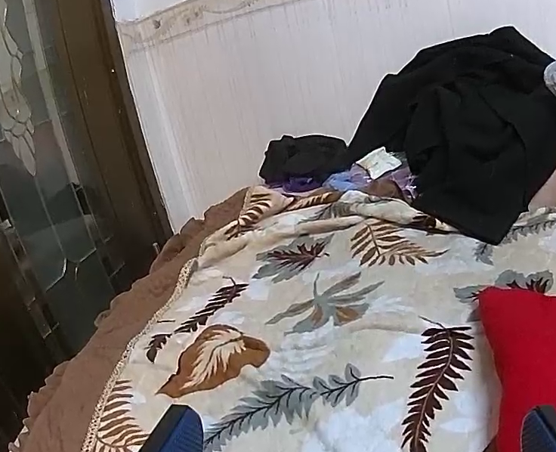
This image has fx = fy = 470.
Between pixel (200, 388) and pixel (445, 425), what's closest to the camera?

The nearer to the camera, of pixel (200, 388) and pixel (445, 425), is pixel (445, 425).

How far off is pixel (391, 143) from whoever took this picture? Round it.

Along the camera's viewing axis, pixel (391, 143) is 40 inches out.

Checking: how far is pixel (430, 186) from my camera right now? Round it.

The camera is separated from pixel (430, 186) by 33 inches.

